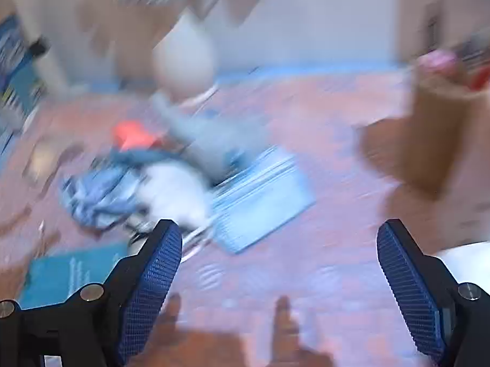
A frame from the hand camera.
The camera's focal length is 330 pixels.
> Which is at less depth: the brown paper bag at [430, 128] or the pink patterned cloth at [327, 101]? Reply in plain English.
Weighing the brown paper bag at [430, 128] against the pink patterned cloth at [327, 101] for camera distance, the nearer is the brown paper bag.
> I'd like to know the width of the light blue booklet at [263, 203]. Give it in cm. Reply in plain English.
The real width of the light blue booklet at [263, 203] is roughly 6 centimetres.
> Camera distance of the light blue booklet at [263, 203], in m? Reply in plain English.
The light blue booklet at [263, 203] has a depth from the camera of 0.28 metres.
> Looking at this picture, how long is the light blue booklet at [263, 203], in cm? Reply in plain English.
Tip to tip, the light blue booklet at [263, 203] measures about 10 centimetres.
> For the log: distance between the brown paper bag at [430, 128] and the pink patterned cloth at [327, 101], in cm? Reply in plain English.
The vector from the brown paper bag at [430, 128] to the pink patterned cloth at [327, 101] has a length of 18 centimetres.
